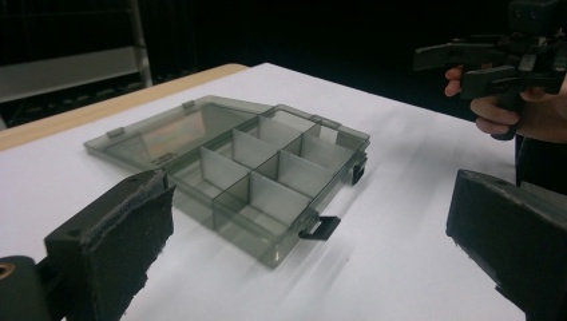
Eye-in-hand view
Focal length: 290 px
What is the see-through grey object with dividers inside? A plastic compartment box
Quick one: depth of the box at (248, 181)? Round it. 11 inches.
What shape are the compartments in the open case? Rectangular
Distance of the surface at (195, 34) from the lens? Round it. 72 inches.
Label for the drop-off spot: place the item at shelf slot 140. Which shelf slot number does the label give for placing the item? The label says to place the item at shelf slot 140.
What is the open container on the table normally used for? Storing and sorting small items
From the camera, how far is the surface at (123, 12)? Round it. 68 inches.
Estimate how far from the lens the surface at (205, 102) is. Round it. 18 inches.
